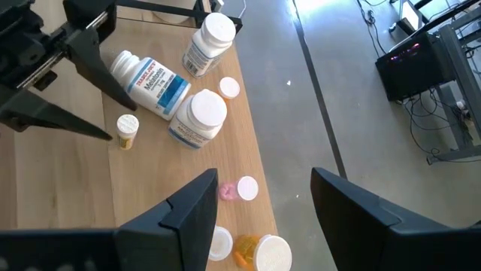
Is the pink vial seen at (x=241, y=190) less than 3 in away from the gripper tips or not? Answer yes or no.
No
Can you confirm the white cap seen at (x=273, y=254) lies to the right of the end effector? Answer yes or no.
Yes
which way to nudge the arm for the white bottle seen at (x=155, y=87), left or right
Left
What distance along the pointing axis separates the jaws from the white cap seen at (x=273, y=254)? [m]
Approx. 0.101 m
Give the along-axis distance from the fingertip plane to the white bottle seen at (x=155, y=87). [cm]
Approx. 17.3 cm
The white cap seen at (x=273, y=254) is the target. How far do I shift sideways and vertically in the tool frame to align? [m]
Right by 0.019 m, down by 0.153 m
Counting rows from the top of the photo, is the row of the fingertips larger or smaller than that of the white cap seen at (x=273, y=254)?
Smaller
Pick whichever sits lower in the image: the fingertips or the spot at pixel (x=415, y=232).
The spot at pixel (x=415, y=232)
